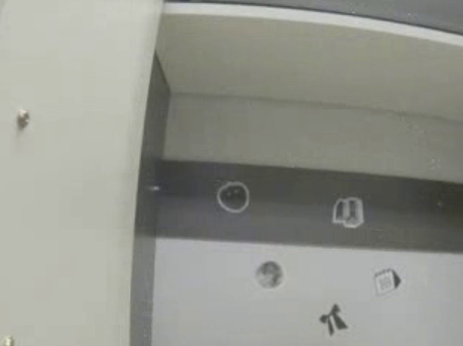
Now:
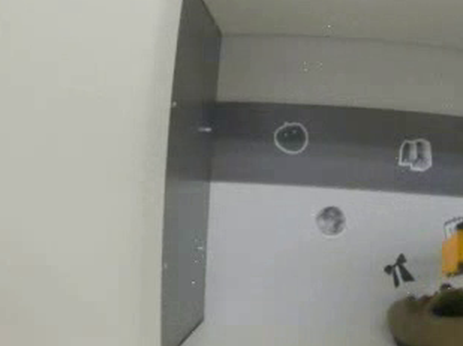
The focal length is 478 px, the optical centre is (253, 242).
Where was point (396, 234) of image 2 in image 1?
[330, 286]
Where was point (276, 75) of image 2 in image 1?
[220, 136]
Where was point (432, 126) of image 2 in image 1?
[363, 185]
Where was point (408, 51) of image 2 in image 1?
[343, 115]
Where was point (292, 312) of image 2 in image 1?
out of view
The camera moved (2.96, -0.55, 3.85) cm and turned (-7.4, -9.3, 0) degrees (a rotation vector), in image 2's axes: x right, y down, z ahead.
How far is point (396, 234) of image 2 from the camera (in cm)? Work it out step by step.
In image 1: (330, 286)
Lens distortion: too large to triangulate
Depth by eye ≈ 59.9 cm
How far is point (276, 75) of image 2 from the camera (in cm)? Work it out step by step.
In image 1: (220, 136)
Lens distortion: too large to triangulate
Depth by eye ≈ 59.9 cm
